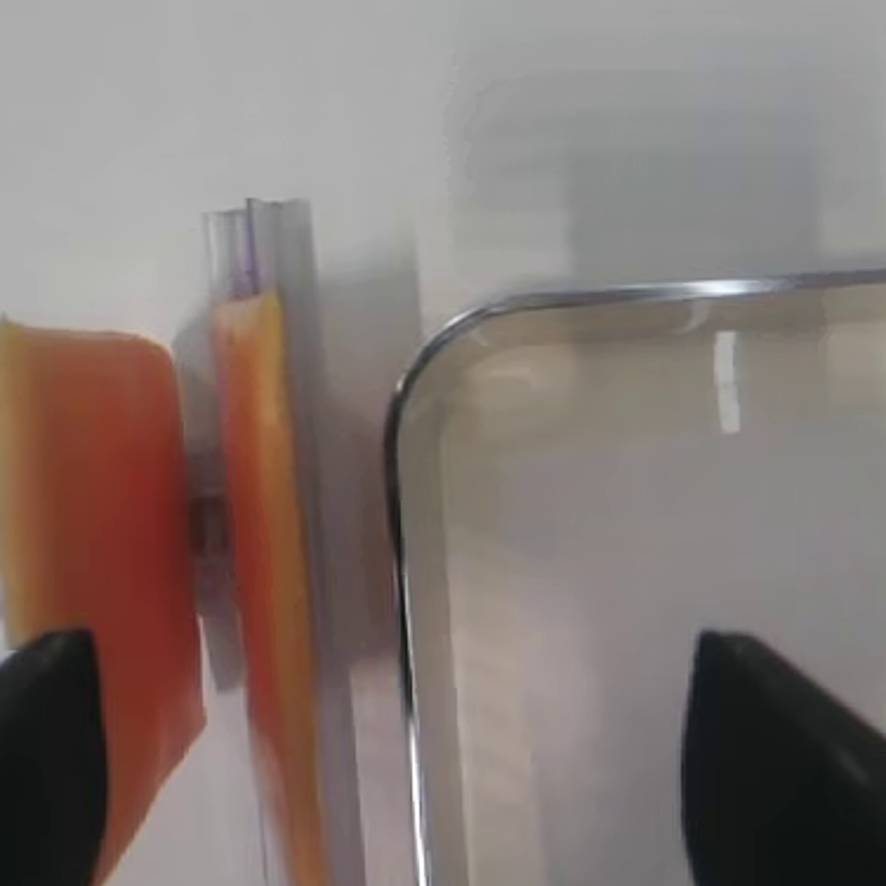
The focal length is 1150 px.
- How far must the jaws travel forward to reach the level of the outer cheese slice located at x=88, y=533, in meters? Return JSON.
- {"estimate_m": 0.054}
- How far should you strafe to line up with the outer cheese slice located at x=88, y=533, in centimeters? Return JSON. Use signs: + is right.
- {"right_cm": -4.5}
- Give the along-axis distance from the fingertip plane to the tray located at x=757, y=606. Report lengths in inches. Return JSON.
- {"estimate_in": 4.4}
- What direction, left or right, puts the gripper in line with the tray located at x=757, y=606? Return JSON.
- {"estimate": "right"}
